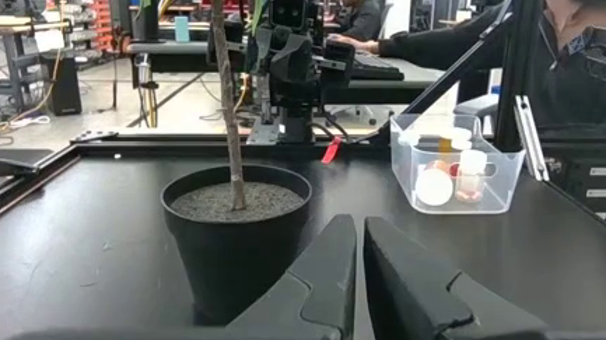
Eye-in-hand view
For point (x=371, y=76) and point (x=254, y=249), which is farther from the camera?
Point (x=371, y=76).
For point (x=438, y=302) and point (x=41, y=83), which is farther from the camera?
Point (x=41, y=83).
For point (x=504, y=258) and point (x=32, y=126), which is farther from the camera?
Point (x=32, y=126).
